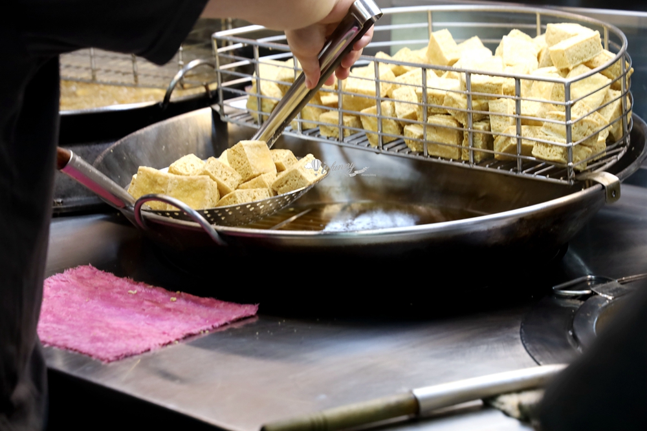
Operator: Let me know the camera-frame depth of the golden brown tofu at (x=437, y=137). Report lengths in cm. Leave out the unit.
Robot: 127.3
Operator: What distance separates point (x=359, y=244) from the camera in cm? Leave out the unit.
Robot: 103.6
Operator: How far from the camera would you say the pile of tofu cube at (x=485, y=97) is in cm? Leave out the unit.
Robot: 123.0
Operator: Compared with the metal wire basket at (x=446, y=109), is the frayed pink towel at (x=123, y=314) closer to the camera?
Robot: Yes
